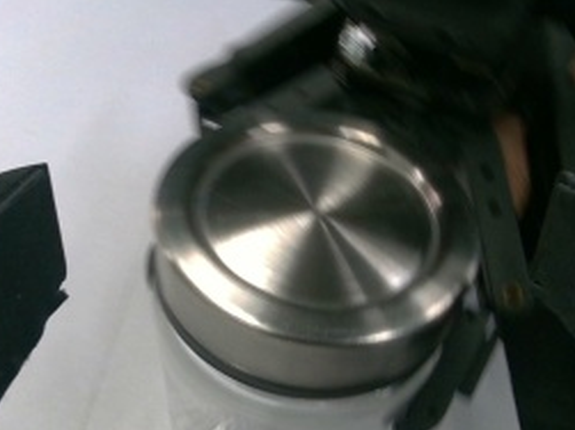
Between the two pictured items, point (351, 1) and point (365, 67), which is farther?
point (365, 67)

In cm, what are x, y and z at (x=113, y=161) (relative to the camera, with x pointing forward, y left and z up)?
(31.9, 11.3, 3.5)

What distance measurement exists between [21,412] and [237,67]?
176 millimetres

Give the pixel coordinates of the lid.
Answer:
[314,227]

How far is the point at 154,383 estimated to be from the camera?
0.750 ft

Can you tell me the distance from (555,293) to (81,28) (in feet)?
1.416

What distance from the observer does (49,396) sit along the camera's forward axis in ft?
0.714

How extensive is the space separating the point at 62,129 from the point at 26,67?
0.081 meters

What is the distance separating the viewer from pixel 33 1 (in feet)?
1.422

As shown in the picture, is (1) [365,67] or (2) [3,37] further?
(2) [3,37]

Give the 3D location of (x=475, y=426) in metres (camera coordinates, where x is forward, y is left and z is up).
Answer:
(0.236, -0.089, -0.101)

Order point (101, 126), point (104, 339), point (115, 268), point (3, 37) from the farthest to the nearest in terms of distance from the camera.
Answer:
point (3, 37) > point (101, 126) > point (115, 268) > point (104, 339)

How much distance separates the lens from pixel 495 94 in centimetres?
14.1

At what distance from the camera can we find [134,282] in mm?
263

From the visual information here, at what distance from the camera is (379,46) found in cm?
14.6

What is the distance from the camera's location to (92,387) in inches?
8.79

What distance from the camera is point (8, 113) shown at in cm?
33.6

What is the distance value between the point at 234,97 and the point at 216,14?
32.6 cm
